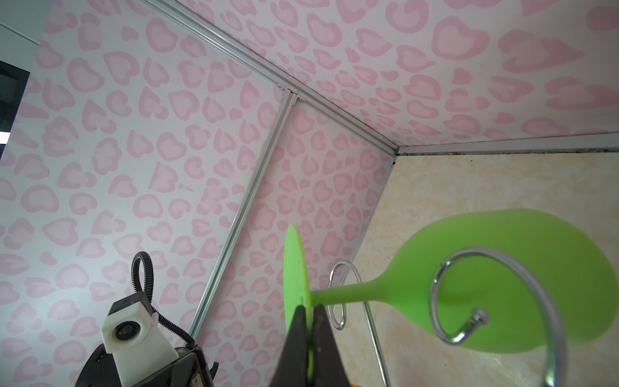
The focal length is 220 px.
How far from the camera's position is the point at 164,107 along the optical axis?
57.7cm

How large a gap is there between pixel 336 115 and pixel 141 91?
53.5 centimetres

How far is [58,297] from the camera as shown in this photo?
1.892 feet

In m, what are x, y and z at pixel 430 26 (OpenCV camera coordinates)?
(0.172, -0.219, 0.302)

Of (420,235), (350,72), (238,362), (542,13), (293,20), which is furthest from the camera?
(238,362)

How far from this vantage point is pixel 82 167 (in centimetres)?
55.0

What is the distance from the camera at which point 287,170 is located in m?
0.694

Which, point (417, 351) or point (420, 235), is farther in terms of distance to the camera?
point (417, 351)

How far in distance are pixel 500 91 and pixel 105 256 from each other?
950mm

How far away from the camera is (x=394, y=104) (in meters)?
0.522

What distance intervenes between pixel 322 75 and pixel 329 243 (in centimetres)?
50.3

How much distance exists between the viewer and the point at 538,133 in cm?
38.6

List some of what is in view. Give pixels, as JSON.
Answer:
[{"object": "stem", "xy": [348, 292]}]

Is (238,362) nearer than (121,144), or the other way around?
(121,144)

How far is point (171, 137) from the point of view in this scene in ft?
1.946

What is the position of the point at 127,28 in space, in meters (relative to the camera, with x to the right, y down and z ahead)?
(-0.441, -0.381, 0.529)

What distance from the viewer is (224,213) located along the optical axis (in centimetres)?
66.3

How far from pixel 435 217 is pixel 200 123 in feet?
2.143
